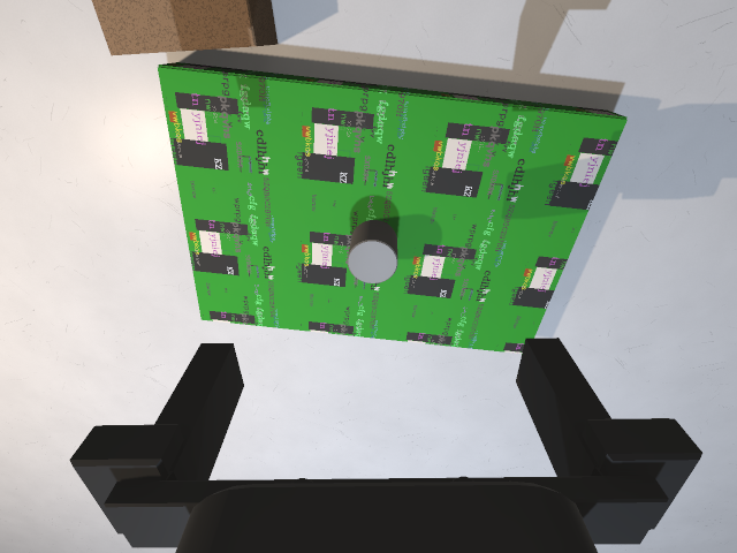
How far forward, along the gripper's axis, is the book from the tips of the jaws (centimetres)? Leave out the unit. 11.1
Tell me the sideways distance I'd have to cover to line up with the book. Report lengths in centimetres. Leave out the unit. Positive means left. -1.1
Which of the two, the cylinder or the spot at (369, 1), is closer to the fingers of the gripper? cylinder
Where's the spot at (545, 184) relative to the claw, left or right? right
What's the distance to the spot at (214, 182) from the camera position (centimetres)? Leave out the unit. 22.3
In the wrist camera image, what side-to-side and up-down translation aligns the tool tip with the spot at (214, 182) (centimetres)? Leave out the unit. Use signs: + is left and up. [9.3, 2.8]
How far does the hand have to reach forward to get level with the spot at (545, 184) (centimetres)? Leave out the unit. 10.8
